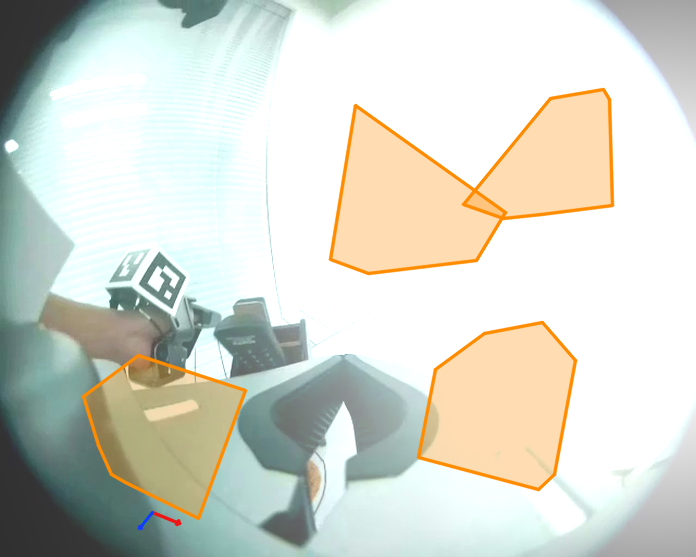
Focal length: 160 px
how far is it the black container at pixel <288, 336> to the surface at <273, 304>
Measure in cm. 33.6cm
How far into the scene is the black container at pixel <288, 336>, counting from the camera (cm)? 25.0cm
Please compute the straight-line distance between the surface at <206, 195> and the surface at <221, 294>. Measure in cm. 29.4cm
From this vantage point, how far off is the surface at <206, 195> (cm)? 35.1cm
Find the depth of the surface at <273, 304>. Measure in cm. 54.3cm
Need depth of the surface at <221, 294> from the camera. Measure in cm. 42.8cm
